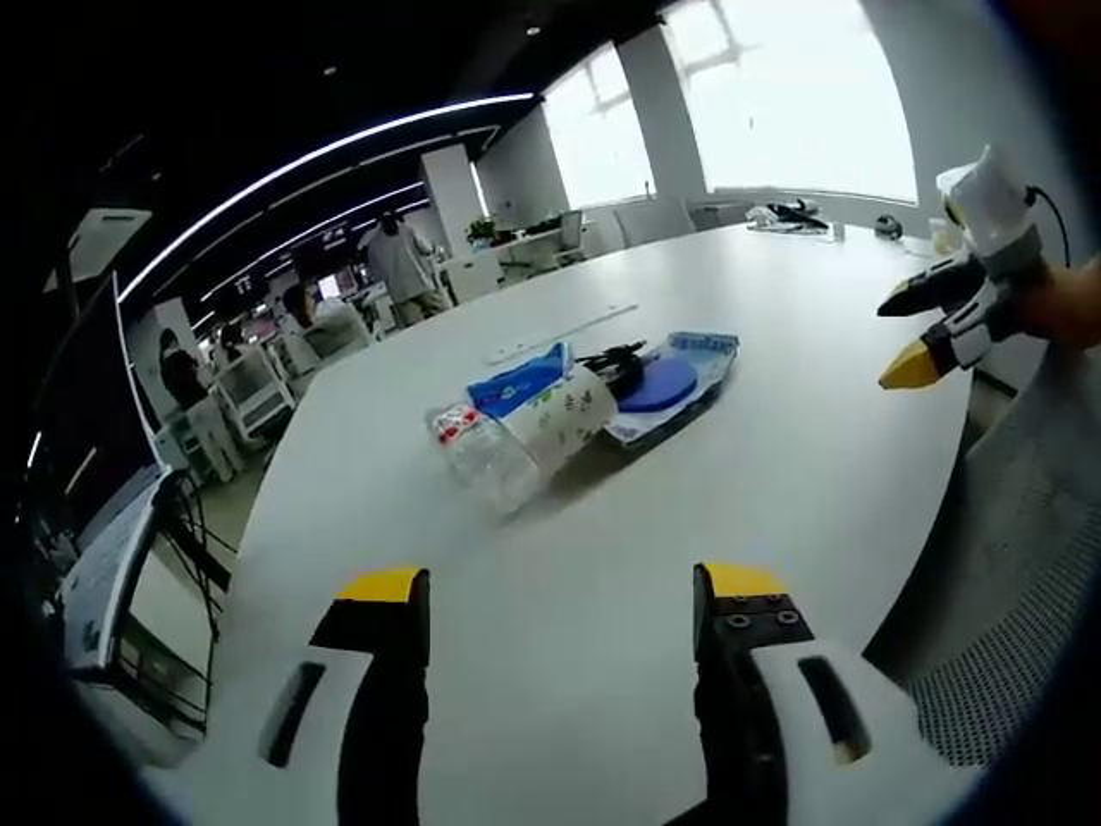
[request] Jaw opening for the white paper cup seen at column 556, row 422?
A: 50mm
B: 108mm
C: 231mm
[reply] A
[request] Work out how long the white paper cup seen at column 556, row 422 is.
A: 141mm
B: 79mm
C: 252mm
[reply] B
